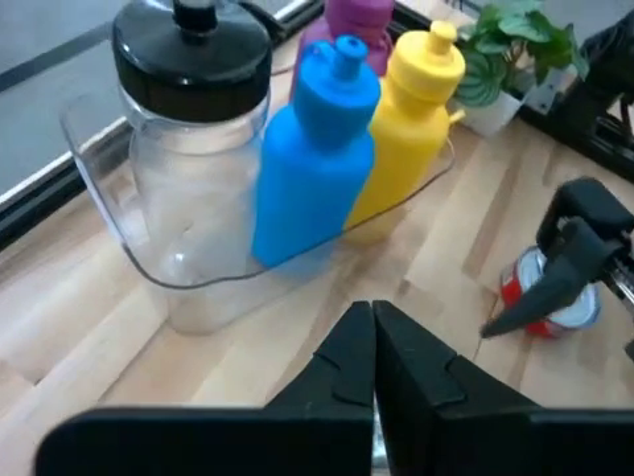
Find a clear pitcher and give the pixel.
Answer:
[185,172]

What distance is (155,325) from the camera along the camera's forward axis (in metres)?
0.322

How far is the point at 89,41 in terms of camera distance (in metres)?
1.649

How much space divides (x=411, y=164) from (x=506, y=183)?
9.40 inches

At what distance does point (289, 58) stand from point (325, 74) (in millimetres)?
328

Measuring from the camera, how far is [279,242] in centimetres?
32.4

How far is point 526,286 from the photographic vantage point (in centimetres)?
36.9

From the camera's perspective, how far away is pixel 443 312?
0.379 metres

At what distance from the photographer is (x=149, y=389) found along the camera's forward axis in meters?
0.298

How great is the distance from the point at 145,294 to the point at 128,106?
18.1 centimetres

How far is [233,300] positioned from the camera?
13.44 inches

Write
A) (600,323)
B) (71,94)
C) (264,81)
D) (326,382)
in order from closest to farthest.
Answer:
(326,382) < (264,81) < (600,323) < (71,94)

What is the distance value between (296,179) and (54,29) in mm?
1847

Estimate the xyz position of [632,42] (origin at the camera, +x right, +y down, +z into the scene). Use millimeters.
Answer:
(325, -201, 426)

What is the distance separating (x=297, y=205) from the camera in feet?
0.923

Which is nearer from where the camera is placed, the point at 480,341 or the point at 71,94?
the point at 480,341

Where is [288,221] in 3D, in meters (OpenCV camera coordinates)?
(-0.019, -0.011, 0.298)

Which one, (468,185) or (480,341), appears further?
(468,185)
